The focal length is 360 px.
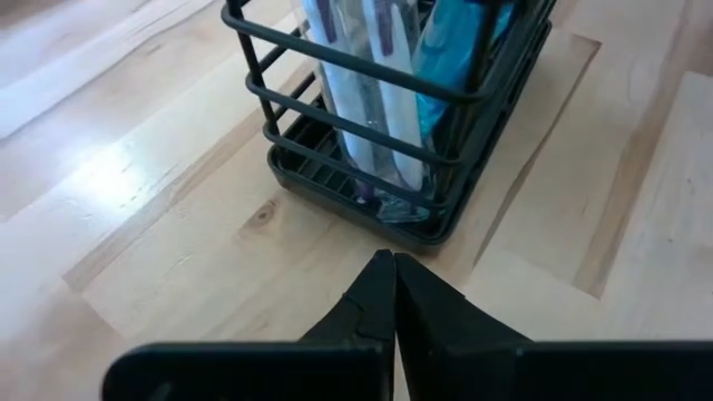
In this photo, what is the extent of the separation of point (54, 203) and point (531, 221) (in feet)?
0.774

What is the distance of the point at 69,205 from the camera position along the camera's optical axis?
0.178 m

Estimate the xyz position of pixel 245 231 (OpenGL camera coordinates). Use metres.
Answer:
(-0.055, -0.013, -0.173)

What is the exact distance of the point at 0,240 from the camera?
0.167 meters

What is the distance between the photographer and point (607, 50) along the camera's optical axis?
9.23 inches

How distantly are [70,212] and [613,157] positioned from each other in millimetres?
282

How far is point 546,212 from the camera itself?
17.6cm

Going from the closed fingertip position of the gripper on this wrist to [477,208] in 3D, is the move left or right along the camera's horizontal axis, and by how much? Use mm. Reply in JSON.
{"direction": "right", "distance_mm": 48}

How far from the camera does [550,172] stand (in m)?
0.189

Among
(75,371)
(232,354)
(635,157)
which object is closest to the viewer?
(232,354)

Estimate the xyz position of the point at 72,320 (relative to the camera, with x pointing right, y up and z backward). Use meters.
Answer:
(-0.119, -0.048, -0.148)

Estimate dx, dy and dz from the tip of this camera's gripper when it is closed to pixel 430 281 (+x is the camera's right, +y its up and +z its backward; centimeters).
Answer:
(0.6, 0.1, 2.6)

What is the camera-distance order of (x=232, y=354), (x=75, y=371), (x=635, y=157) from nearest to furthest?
(x=232, y=354)
(x=75, y=371)
(x=635, y=157)

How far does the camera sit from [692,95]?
0.702 feet

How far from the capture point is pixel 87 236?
0.554 feet

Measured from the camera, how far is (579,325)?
0.146 m

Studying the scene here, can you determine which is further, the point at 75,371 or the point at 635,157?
the point at 635,157

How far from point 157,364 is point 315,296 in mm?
123

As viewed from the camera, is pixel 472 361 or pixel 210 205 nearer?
pixel 472 361

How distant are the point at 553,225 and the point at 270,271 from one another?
135 millimetres

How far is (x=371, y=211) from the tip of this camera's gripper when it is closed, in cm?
5.6

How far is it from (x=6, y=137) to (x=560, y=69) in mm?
332

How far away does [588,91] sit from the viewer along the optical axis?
0.713ft

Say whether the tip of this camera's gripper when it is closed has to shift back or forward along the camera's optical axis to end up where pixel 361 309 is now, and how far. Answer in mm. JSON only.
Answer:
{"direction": "back", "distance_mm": 40}

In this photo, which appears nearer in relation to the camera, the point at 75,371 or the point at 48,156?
the point at 75,371

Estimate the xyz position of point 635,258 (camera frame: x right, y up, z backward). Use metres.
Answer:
(0.127, -0.025, -0.164)

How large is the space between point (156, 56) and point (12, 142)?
0.097m
